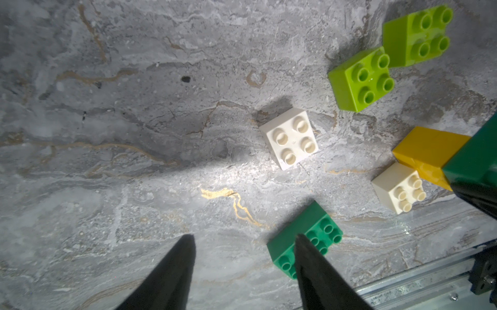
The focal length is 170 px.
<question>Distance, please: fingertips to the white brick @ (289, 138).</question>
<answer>7.1 centimeters</answer>
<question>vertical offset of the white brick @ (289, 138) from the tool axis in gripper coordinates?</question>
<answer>up by 3.8 centimeters</answer>
